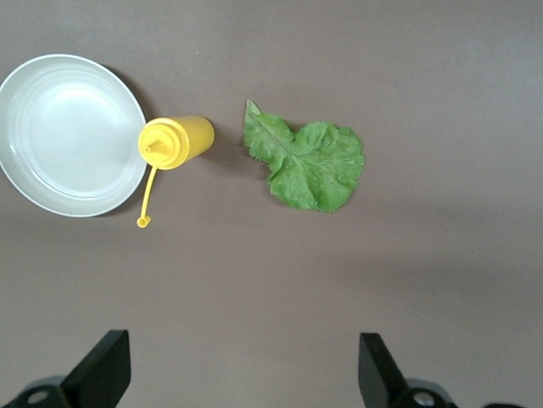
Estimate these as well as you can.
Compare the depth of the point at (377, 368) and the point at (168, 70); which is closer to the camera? the point at (377, 368)
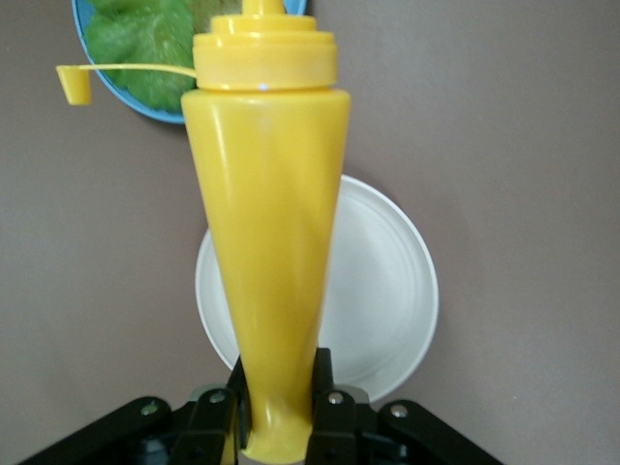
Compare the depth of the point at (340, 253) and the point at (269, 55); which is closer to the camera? the point at (269, 55)
